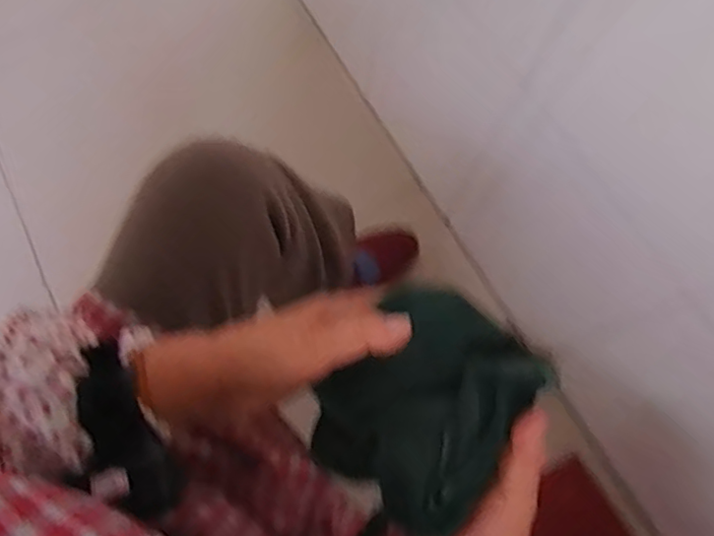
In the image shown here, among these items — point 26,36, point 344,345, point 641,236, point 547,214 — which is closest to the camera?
point 344,345

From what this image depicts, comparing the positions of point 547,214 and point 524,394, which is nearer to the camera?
point 524,394

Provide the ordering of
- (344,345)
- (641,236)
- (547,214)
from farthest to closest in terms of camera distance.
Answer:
(547,214) > (641,236) > (344,345)

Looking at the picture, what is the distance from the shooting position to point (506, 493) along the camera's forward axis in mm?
384

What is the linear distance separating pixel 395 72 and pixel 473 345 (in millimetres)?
651

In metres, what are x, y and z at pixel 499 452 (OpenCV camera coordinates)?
(0.085, 0.111, 0.386)

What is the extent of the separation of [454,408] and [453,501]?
0.054m

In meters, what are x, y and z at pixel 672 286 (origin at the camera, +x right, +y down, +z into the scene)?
(0.305, 0.016, 0.623)

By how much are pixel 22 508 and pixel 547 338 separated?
2.444 ft

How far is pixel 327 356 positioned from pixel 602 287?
1.526 feet

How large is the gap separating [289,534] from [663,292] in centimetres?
43.2

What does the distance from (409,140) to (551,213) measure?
1.137 feet

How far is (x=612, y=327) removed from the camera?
0.737m

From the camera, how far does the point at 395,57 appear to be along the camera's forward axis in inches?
35.67

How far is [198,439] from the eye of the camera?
478 millimetres

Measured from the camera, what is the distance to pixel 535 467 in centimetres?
38.4

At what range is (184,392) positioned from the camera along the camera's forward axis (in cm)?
36.8

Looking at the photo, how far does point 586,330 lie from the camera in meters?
0.797

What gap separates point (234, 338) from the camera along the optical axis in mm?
374

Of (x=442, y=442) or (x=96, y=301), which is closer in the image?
(x=442, y=442)

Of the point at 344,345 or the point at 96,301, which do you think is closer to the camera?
the point at 344,345

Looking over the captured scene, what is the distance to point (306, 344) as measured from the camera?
372 mm

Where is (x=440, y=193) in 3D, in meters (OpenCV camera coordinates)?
(0.129, -0.118, 0.954)
